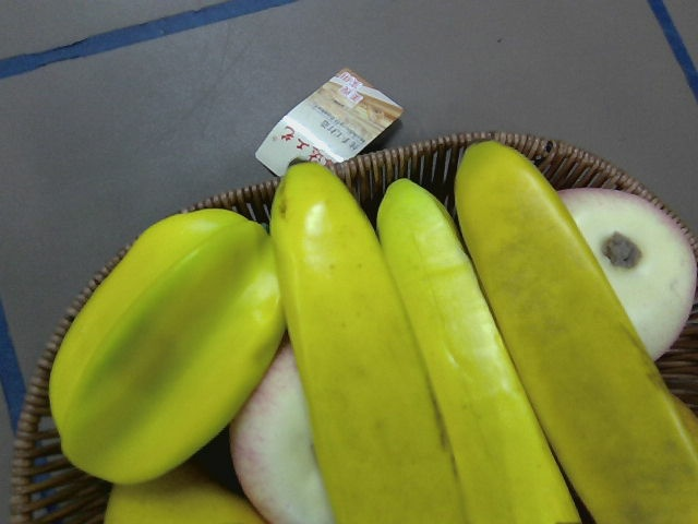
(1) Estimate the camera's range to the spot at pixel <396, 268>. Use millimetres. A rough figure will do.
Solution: 178 millimetres
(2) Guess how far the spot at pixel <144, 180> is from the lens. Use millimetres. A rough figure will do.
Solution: 249 millimetres
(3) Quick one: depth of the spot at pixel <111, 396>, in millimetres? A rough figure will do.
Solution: 161 millimetres
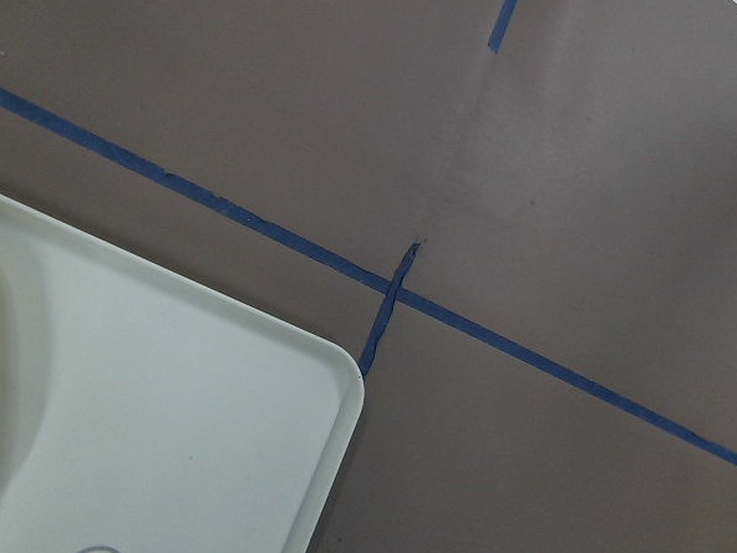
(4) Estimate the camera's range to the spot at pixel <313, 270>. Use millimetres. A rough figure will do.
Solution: 380 millimetres
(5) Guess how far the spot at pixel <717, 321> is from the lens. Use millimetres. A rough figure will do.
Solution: 498 millimetres
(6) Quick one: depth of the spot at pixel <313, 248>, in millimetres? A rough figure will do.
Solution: 382 millimetres
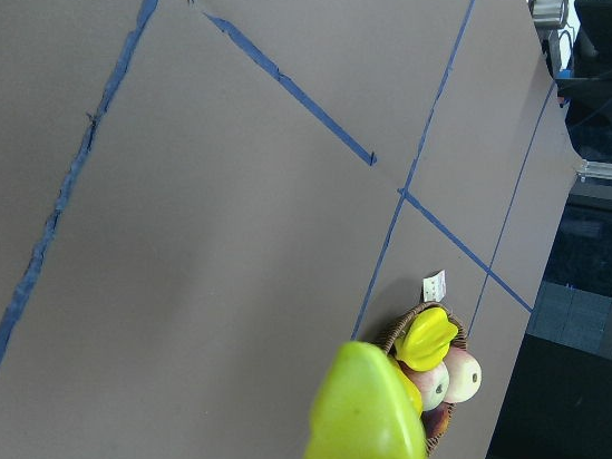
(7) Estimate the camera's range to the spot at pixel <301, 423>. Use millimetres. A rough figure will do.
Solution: 573 millimetres
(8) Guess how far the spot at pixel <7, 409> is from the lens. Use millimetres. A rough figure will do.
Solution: 316 millimetres
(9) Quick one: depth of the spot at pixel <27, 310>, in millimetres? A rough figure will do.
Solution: 315 millimetres
